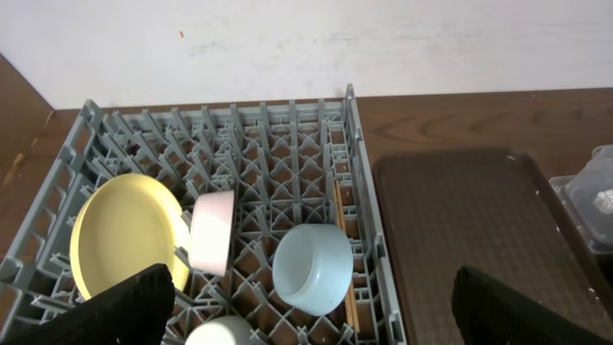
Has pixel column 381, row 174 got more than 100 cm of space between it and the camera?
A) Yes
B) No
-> B
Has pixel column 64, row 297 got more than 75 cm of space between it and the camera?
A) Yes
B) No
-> B
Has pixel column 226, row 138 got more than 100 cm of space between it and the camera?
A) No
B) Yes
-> A
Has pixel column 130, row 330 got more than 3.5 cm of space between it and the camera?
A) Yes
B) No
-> A
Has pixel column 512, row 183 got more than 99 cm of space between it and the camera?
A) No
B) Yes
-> A
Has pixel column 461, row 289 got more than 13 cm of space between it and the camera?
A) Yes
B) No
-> B
